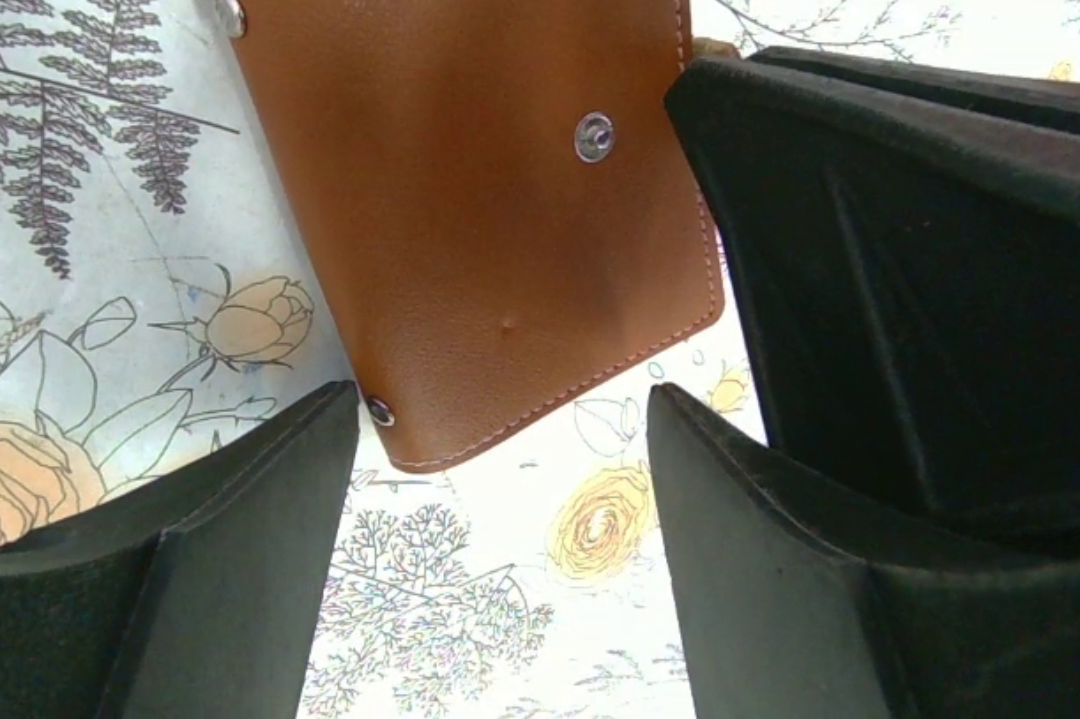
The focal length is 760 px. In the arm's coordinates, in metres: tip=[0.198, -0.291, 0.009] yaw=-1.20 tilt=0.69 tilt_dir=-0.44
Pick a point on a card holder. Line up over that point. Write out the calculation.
Card holder: pixel (458, 4)
Spot straight below the gripper: (497, 396)
Offset right in the image: about -0.007 m
Offset up in the image: about 0.073 m
Image right, in the arm's axes = (cos(yaw), sin(yaw)) = (cos(-1.20), sin(-1.20)) = (0.362, -0.932)
Image up, in the arm's axes = (-sin(yaw), cos(yaw)) = (0.932, 0.362)
Move = offset right * image right + offset up * image up = -0.007 * (0.362, -0.932) + 0.073 * (0.932, 0.362) = (0.066, 0.033) m
New position = tip + move = (0.198, -0.291) + (0.066, 0.033) = (0.264, -0.258) m
Distance to move = sqrt(0.066^2 + 0.033^2) = 0.074 m
Lined up to begin with (within 0.02 m)? 0.074 >= 0.02, so no
